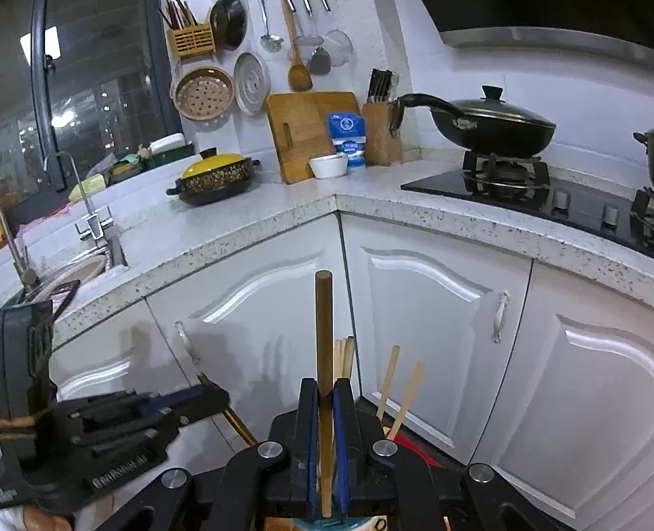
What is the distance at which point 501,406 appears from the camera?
0.541 metres

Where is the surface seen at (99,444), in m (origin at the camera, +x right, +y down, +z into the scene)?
(-0.121, 0.089, 0.109)

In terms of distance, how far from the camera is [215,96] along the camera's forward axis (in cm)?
92.6

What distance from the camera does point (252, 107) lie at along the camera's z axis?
35.24 inches

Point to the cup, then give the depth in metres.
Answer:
[333,525], 0.204 metres

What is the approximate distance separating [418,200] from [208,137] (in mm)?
816

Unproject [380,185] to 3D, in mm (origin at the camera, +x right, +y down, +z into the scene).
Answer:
(124, -192, 706)

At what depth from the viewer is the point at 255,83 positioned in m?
0.828

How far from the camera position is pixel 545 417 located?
45.0 cm

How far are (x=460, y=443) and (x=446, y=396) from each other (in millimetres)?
176

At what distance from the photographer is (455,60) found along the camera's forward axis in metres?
0.820

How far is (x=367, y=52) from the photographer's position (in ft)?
3.006

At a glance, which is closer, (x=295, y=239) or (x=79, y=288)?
(x=79, y=288)

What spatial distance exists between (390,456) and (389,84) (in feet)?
3.382

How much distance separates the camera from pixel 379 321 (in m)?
0.782

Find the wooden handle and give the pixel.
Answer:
(322, 325)

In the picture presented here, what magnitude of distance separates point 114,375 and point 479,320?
2.332 ft

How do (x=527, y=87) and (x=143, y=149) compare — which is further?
(x=143, y=149)

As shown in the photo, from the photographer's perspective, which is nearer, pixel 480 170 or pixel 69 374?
pixel 69 374
